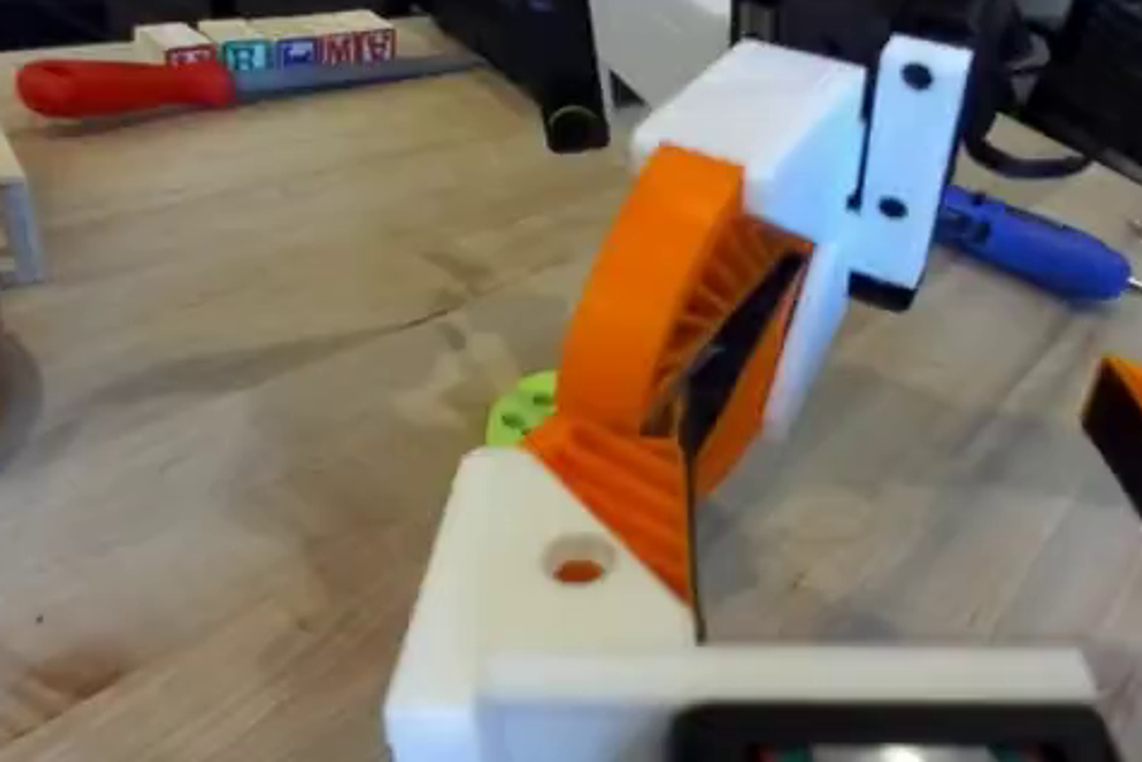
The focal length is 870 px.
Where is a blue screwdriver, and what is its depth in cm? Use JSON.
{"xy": [1025, 243], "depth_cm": 61.0}
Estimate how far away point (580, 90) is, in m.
0.331
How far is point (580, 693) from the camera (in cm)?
9.3
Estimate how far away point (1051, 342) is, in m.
0.576
